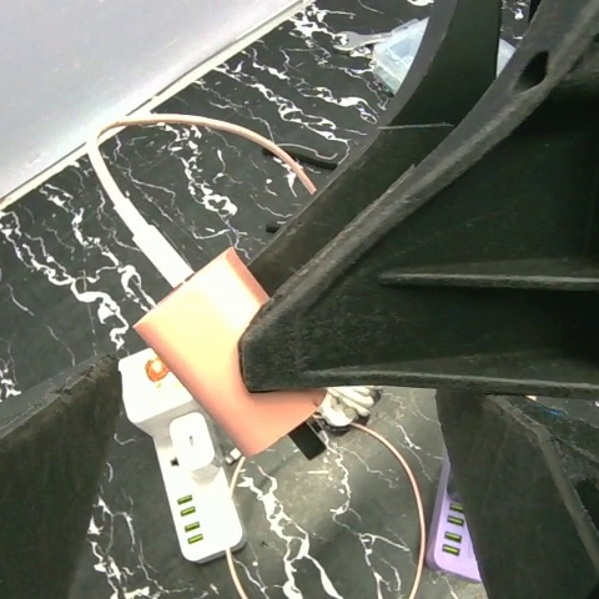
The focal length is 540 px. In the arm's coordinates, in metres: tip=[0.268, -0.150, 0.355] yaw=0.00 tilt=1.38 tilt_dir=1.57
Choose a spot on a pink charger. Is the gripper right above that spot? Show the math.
Pink charger: at (191, 330)
Spot straight below the gripper: (277, 368)
Error right in the image ≈ -0.017 m
Error up in the image ≈ -0.004 m
Image right, in the arm's axes = (cos(yaw), sin(yaw)) = (cos(0.00), sin(0.00)) = (1.000, 0.000)
Image up, in the arm's axes = (-sin(yaw), cos(yaw)) = (0.000, 1.000)
Move = error right · image right + error up · image up = -0.017 · (1.000, 0.000) + (-0.004) · (0.000, 1.000) = (-0.017, -0.004) m
Target = tip + move = (0.268, -0.150) + (-0.017, -0.004) = (0.251, -0.154) m
Distance to move = √((-0.017)² + (-0.004)²) = 0.017 m
Lined up (within 0.02 m)? 0.017 < 0.02, so yes
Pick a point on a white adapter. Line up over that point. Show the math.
White adapter: at (161, 408)
Spot straight below the gripper: (277, 368)
Error right in the image ≈ -0.099 m
Error up in the image ≈ 0.072 m (measured parallel to the ground, though from here the point appears below the landing spot)
Image right, in the arm's axes = (cos(yaw), sin(yaw)) = (cos(0.00), sin(0.00)) = (1.000, 0.000)
Image up, in the arm's axes = (-sin(yaw), cos(yaw)) = (0.000, 1.000)
Move = error right · image right + error up · image up = -0.099 · (1.000, 0.000) + 0.072 · (0.000, 1.000) = (-0.099, 0.072) m
Target = tip + move = (0.268, -0.150) + (-0.099, 0.072) = (0.169, -0.078) m
Distance to move = √((-0.099)² + 0.072²) = 0.122 m
Lined up before moving (within 0.02 m)? 0.122 ≥ 0.02, so no
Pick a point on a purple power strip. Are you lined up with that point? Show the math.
Purple power strip: at (452, 558)
Spot straight below the gripper: (277, 368)
Error right in the image ≈ 0.118 m
Error up in the image ≈ -0.029 m
Image right, in the arm's axes = (cos(yaw), sin(yaw)) = (cos(0.00), sin(0.00)) = (1.000, 0.000)
Image up, in the arm's axes = (-sin(yaw), cos(yaw)) = (0.000, 1.000)
Move = error right · image right + error up · image up = 0.118 · (1.000, 0.000) + (-0.029) · (0.000, 1.000) = (0.118, -0.029) m
Target = tip + move = (0.268, -0.150) + (0.118, -0.029) = (0.386, -0.179) m
Distance to move = √(0.118² + (-0.029)²) = 0.122 m
Lined up (within 0.02 m)? 0.122 ≥ 0.02, so no
